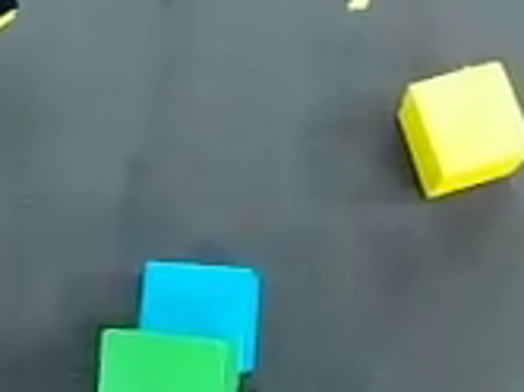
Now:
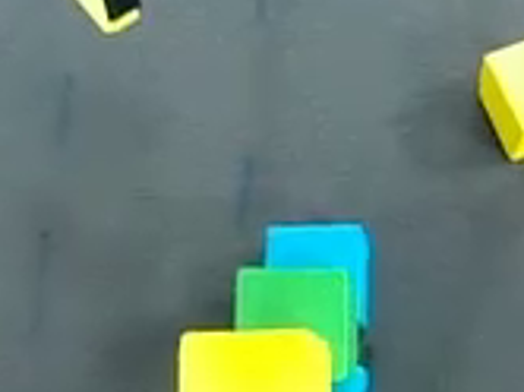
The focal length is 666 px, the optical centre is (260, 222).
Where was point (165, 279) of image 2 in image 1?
[41, 293]
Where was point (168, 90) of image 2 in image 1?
[60, 79]
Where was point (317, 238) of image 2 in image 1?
[201, 278]
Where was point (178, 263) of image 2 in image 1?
[55, 277]
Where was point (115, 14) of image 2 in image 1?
out of view
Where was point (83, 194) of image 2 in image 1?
out of view
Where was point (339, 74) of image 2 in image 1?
[246, 77]
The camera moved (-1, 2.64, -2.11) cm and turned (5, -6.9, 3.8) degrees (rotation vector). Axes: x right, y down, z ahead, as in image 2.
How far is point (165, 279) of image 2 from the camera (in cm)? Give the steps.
Match in image 1: (41, 293)
Lens distortion: too large to triangulate
Depth ≈ 24.6 cm
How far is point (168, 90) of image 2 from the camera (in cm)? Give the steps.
Match in image 1: (60, 79)
Lens distortion: too large to triangulate
Depth ≈ 26.7 cm
